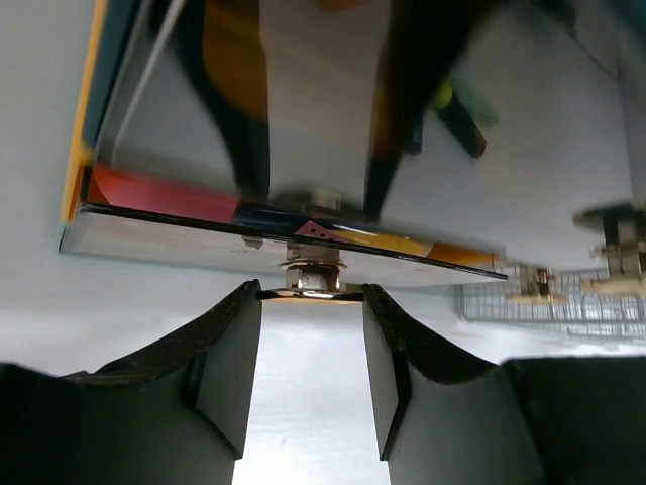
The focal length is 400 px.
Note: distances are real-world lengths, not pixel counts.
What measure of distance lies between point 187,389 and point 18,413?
36 millimetres

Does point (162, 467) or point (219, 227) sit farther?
point (219, 227)

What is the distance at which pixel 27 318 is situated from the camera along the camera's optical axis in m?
0.190

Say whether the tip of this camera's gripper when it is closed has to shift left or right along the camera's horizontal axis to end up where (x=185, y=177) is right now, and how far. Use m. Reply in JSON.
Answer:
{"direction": "left", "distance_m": 0.027}

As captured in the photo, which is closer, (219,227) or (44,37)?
(219,227)

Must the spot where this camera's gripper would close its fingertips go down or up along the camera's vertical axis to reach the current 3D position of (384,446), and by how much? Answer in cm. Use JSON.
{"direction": "down", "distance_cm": 3.5}

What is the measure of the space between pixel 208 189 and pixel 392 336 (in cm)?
5.7

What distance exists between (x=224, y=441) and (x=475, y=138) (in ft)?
0.298

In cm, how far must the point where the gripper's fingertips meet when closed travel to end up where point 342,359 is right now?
16.2

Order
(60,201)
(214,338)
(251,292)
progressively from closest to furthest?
1. (214,338)
2. (251,292)
3. (60,201)

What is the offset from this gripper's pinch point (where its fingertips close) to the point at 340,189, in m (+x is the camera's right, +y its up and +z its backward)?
(0.010, 0.031, 0.047)

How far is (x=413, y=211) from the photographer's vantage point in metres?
0.119

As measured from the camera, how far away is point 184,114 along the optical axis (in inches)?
2.70

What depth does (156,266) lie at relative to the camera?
22.8 cm

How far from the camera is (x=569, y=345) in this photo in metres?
0.506

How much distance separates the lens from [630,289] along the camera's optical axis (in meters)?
0.127

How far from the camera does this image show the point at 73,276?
203mm

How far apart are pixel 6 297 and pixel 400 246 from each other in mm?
186

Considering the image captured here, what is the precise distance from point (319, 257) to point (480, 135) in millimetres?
81

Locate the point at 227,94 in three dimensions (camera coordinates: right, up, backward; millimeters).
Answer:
(-16, 25, -64)

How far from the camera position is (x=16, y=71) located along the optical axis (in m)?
0.202

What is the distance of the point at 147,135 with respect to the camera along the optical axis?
7.4 centimetres

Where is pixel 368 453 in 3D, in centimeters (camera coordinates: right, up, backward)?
(3.2, -15.5, -29.6)

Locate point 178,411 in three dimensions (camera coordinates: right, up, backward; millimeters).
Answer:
(-26, -29, -69)

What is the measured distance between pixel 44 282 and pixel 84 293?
0.018 meters

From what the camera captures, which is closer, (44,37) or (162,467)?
(162,467)

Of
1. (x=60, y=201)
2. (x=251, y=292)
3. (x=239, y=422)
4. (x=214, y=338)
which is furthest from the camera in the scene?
(x=60, y=201)
